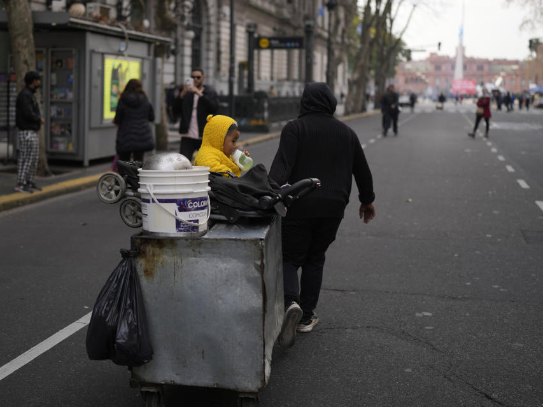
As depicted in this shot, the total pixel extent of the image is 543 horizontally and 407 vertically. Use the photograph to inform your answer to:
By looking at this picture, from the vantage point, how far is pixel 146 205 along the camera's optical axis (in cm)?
366

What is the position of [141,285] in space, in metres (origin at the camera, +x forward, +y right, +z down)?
(3.68, -0.64, 0.40)

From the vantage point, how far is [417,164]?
17163mm

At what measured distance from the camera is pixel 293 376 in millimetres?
4428

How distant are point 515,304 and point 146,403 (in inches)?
132

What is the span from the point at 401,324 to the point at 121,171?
246 cm

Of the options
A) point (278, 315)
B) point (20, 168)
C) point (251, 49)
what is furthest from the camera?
point (251, 49)

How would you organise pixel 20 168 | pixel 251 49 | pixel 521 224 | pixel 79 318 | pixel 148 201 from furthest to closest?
1. pixel 251 49
2. pixel 20 168
3. pixel 521 224
4. pixel 79 318
5. pixel 148 201

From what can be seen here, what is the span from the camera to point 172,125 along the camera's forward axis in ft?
103

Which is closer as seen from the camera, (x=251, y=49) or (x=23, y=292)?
(x=23, y=292)

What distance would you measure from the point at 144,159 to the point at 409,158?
6.67 meters

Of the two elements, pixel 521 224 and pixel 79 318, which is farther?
pixel 521 224

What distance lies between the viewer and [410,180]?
1418cm

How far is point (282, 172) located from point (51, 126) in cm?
1128

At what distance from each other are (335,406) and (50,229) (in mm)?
5927

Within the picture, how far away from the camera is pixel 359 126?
35420 millimetres

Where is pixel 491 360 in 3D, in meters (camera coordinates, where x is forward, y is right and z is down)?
(4.71, 1.39, 0.99)

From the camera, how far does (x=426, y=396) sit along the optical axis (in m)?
4.15

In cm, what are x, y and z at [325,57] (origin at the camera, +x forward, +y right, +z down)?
(7431, 538, -1453)

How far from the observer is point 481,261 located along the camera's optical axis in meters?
7.40

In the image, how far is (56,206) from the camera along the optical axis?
10.9 m

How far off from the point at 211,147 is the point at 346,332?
1.67 metres

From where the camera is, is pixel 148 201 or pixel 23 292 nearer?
pixel 148 201
